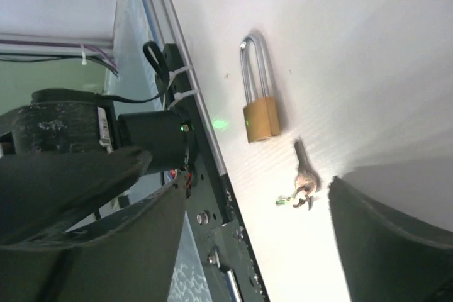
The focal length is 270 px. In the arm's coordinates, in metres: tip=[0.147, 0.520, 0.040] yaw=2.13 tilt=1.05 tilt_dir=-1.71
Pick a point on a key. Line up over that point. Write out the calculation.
Key: pixel (302, 180)
Where the gripper would land: (301, 169)
Gap right in the picture ≈ 0.003 m
Gap up in the picture ≈ -0.006 m
Picture right, in the arm's axes = (cos(yaw), sin(yaw)) = (cos(2.13), sin(2.13)) = (-0.531, 0.848)
Picture up, in the arm's axes = (-sin(yaw), cos(yaw)) = (-0.848, -0.531)
Move = gap right × picture right + gap up × picture up = 0.003 × (-0.531, 0.848) + (-0.006) × (-0.848, -0.531) = (0.003, 0.006) m
Goal = tip + move = (0.147, 0.520) + (0.003, 0.006) = (0.150, 0.526) m
Distance to move = √(0.003² + 0.006²) = 0.007 m
Lined up already (within 0.02 m)? 0.007 < 0.02, so yes
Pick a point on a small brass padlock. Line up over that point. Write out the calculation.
Small brass padlock: pixel (260, 109)
Where the gripper would land: (301, 169)
Gap right in the picture ≈ -0.030 m
Gap up in the picture ≈ 0.034 m
Picture right, in the arm's axes = (cos(yaw), sin(yaw)) = (cos(2.13), sin(2.13)) = (-0.531, 0.848)
Picture up, in the arm's axes = (-sin(yaw), cos(yaw)) = (-0.848, -0.531)
Move = gap right × picture right + gap up × picture up = -0.030 × (-0.531, 0.848) + 0.034 × (-0.848, -0.531) = (-0.013, -0.043) m
Goal = tip + move = (0.147, 0.520) + (-0.013, -0.043) = (0.134, 0.477) m
Distance to move = √((-0.013)² + (-0.043)²) = 0.045 m
Lined up already (within 0.02 m)? 0.045 ≥ 0.02, so no
